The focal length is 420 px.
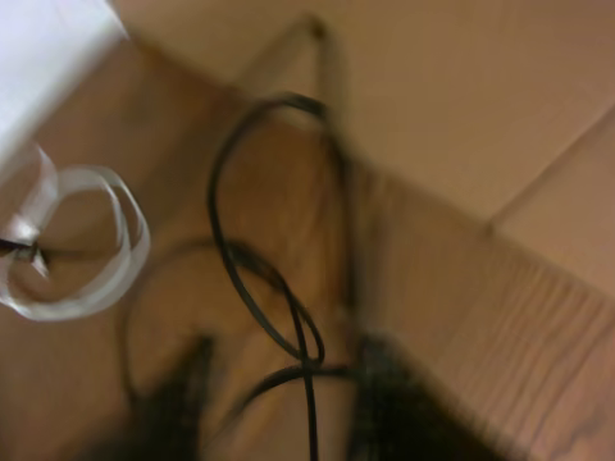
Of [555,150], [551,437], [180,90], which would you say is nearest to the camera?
[551,437]

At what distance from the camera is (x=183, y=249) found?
0.34 m

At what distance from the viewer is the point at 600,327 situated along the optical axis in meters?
0.30

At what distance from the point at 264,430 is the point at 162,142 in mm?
263

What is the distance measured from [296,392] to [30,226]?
0.921ft

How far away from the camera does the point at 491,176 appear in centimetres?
33.9

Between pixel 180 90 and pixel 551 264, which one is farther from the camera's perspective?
pixel 180 90

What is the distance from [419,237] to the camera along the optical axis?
0.33 metres

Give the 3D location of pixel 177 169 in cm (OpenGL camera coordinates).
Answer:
(-11.8, 5.5, -37.0)

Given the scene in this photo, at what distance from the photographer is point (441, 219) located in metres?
0.34

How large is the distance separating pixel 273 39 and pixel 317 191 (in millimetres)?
155

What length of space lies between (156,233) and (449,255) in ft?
0.79

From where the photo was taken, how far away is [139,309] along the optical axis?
332mm

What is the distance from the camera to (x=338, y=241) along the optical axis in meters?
0.34

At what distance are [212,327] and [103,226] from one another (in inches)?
5.42

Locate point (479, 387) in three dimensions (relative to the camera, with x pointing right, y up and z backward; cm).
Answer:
(11.9, -10.9, -29.6)

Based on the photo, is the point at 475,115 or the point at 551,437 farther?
the point at 475,115

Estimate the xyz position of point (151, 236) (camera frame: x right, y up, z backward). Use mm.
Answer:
(-135, -5, -351)

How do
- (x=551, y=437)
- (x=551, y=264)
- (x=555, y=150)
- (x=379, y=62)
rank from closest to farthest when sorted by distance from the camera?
(x=551, y=437), (x=551, y=264), (x=555, y=150), (x=379, y=62)

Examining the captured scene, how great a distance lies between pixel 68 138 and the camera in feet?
1.28

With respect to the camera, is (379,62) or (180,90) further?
(180,90)

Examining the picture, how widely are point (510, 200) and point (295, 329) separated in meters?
0.19

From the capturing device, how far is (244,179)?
360 millimetres
